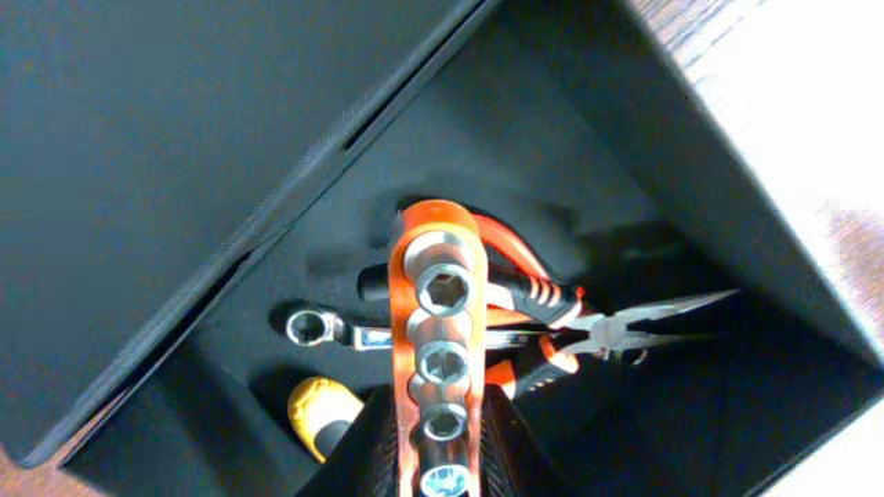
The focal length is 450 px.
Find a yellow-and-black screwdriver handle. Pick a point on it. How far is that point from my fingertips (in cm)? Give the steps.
Where the fingertips would meet: at (439, 407), depth ≈ 9.5 cm
Yellow-and-black screwdriver handle: at (321, 406), depth ≈ 19.4 cm
Ahead = object depth - fingertip depth = 19.4 - 9.5 = 9.9 cm
Right of the fingertips ≈ -5.2 cm
Down from the fingertips ≈ 3.4 cm
Straight-line distance = sqrt(ahead^2 + right^2 + down^2) = sqrt(9.9^2 + (-5.2)^2 + 3.4^2) = 11.7 cm
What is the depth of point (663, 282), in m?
0.22
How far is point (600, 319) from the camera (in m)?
0.19
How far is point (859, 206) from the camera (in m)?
0.22
